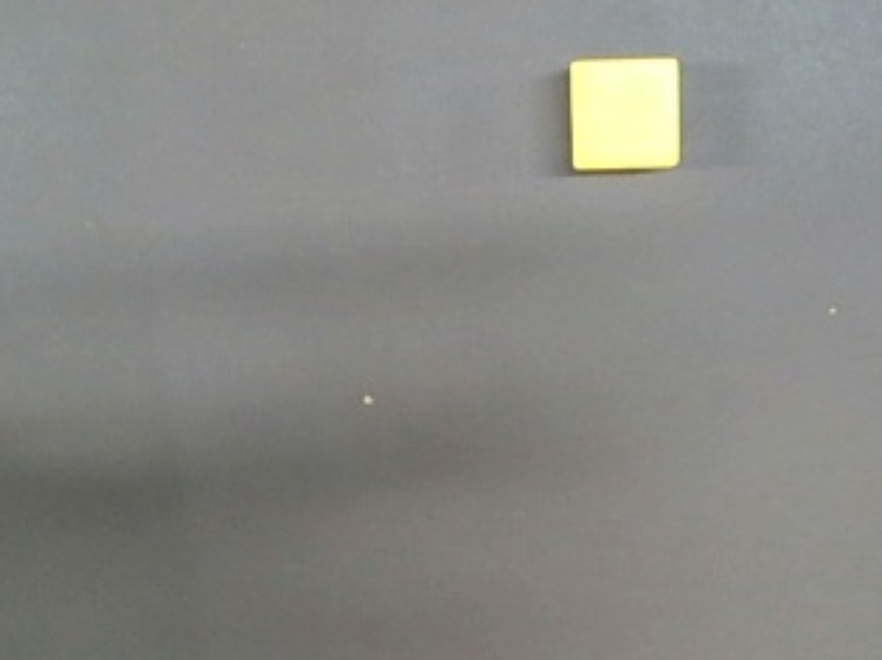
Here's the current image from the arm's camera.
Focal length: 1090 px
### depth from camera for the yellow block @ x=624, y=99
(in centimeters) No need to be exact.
Around 50 cm.

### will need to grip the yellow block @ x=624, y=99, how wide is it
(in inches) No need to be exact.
Around 2 in.

